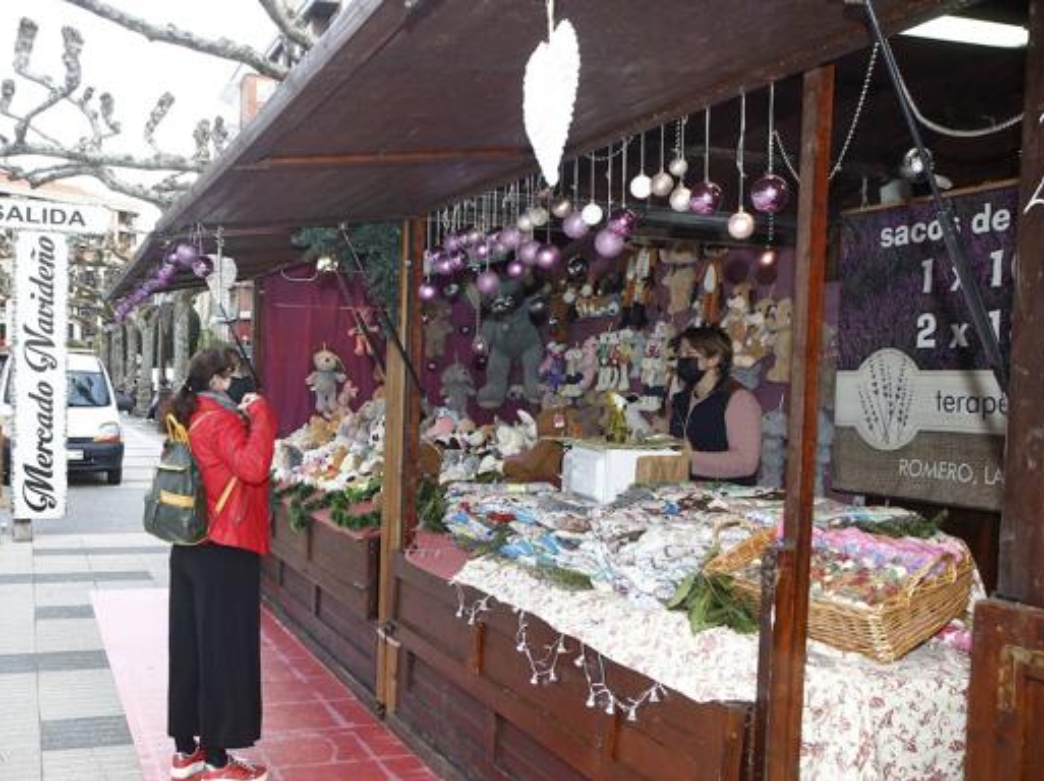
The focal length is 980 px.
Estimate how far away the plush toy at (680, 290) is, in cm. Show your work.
Opposite edges: (680, 266), (681, 314)
True size ≈ 36.3 cm
Apparent size = √((681 − 680)² + (314 − 266)²) = 48 px
Depth = focal length × true size ÷ apparent size = 980 × 36.3 ÷ 48 = 741.1 cm
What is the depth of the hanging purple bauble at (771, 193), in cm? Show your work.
Opposite edges: (770, 173), (770, 214)
True size ≈ 16.1 cm
Apparent size = 214 − 173 = 41 px
Depth = focal length × true size ÷ apparent size = 980 × 16.1 ÷ 41 = 384.8 cm
